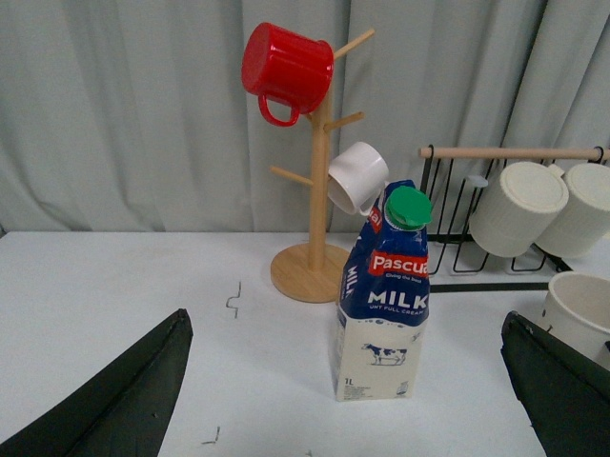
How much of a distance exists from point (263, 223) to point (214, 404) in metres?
0.313

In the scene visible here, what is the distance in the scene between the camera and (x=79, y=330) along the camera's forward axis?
443mm

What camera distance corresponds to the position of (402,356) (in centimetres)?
32.4

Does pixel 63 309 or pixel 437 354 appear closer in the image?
pixel 437 354

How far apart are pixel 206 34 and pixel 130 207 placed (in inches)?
11.34

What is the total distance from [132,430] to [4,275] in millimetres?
595

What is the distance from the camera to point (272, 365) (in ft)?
1.324

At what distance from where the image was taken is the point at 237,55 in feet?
1.538

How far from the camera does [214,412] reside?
1.166 feet

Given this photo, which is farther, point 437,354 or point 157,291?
point 157,291

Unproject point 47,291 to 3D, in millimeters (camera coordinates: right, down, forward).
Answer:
(-342, 76, 500)

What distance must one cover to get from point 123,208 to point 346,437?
0.465m

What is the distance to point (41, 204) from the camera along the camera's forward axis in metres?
0.591

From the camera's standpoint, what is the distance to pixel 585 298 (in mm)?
412

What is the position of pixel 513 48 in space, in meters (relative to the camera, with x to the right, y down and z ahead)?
(0.263, -0.235, 0.476)

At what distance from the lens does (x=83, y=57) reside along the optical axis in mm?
456

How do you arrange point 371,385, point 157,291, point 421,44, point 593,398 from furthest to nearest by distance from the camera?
point 157,291
point 421,44
point 371,385
point 593,398

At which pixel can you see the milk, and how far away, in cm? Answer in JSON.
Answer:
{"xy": [383, 305], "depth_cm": 29.4}
